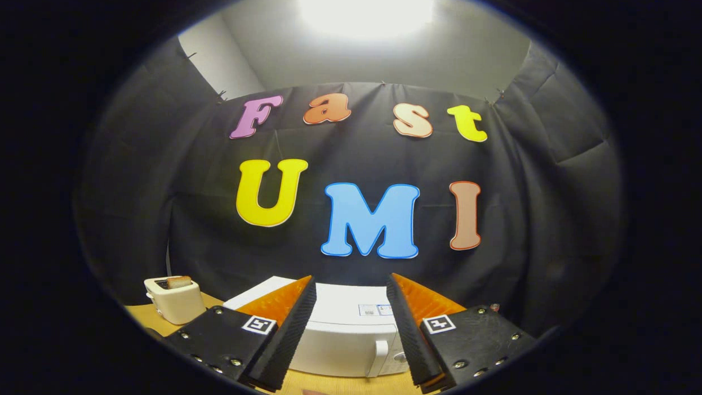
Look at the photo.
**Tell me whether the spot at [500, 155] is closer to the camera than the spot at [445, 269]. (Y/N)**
N

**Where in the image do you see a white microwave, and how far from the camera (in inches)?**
[348, 337], 9.0 inches

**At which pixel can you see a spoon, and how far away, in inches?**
The camera can't see the spoon from here.

